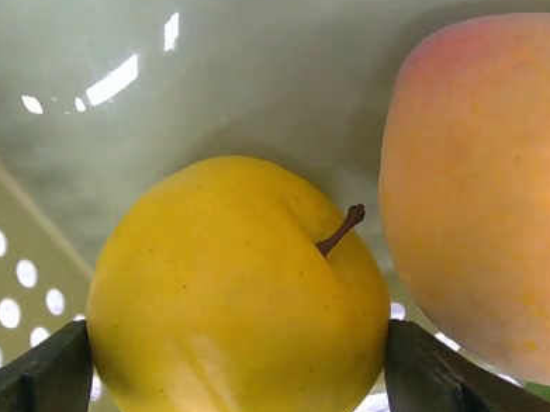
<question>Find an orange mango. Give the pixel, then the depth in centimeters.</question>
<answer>546,191, 10.5 cm</answer>
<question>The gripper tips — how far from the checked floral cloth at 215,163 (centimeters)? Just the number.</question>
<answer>not visible</answer>
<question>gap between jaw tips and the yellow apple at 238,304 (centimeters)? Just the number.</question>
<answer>3.5</answer>
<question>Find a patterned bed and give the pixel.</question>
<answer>not visible</answer>
